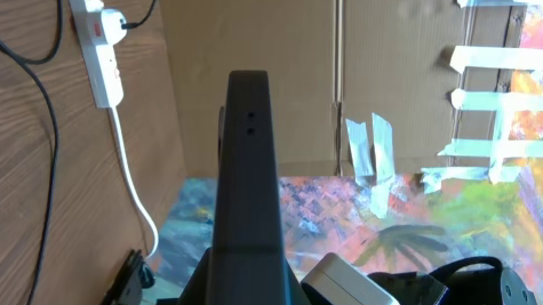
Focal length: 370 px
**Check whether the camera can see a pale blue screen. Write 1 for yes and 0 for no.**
0

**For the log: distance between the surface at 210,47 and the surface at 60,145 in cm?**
About 53.5 centimetres

